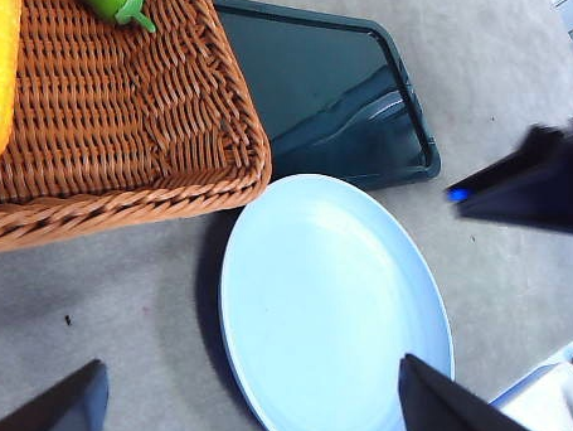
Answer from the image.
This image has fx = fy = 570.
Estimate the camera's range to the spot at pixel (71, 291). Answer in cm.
Looks like 28.3 centimetres.
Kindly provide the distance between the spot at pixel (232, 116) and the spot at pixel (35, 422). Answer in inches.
Roughly 9.9 inches in a straight line.
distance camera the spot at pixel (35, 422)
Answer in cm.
8.9 centimetres, roughly.
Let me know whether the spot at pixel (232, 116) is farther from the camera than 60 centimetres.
No.
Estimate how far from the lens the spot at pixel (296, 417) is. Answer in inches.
Close to 13.4 inches.
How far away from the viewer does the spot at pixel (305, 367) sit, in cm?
Around 35.9 centimetres.
